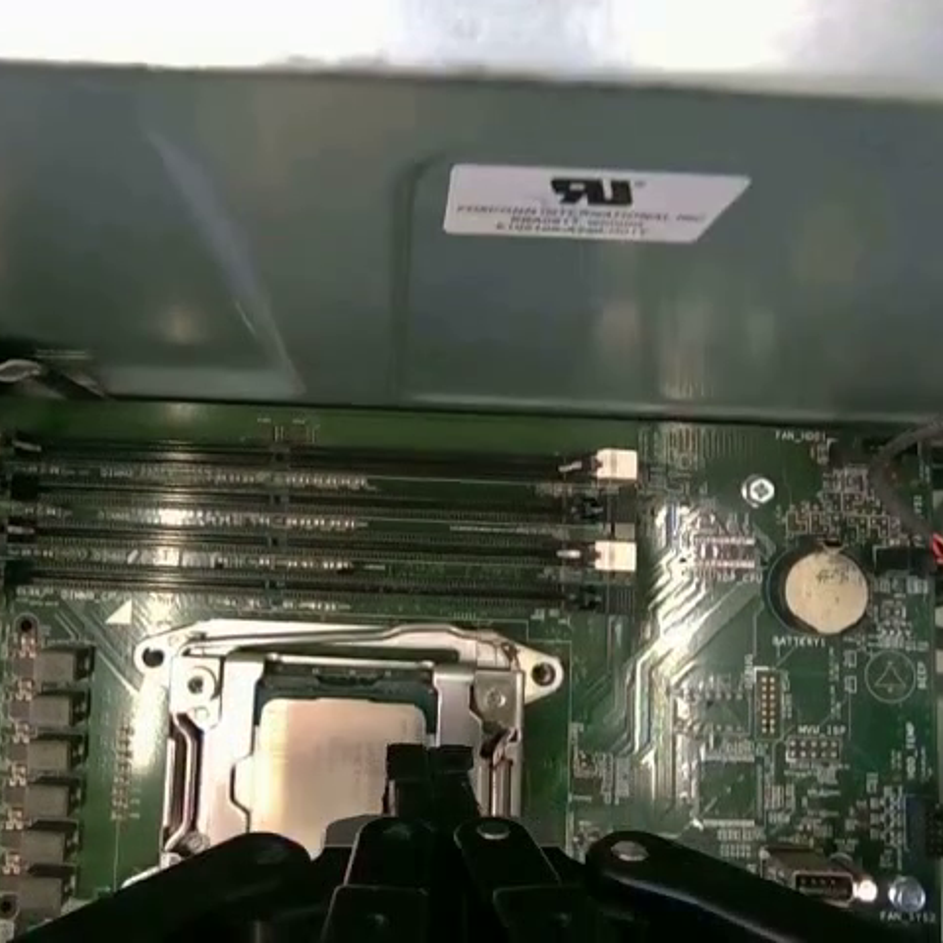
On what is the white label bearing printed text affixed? The white label is affixed to the large grey panel above the circuit board.
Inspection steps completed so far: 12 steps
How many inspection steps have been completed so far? A total of 12 steps have been completed so far.
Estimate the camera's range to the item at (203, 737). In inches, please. 7.2 inches.
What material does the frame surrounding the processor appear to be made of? The frame surrounding the processor appears to be made of metal.
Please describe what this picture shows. The picture shows a black gripper positioned over a green computer circuit board with a processor in its socket, memory slots and a round battery, beneath a grey panel bearing a white label.
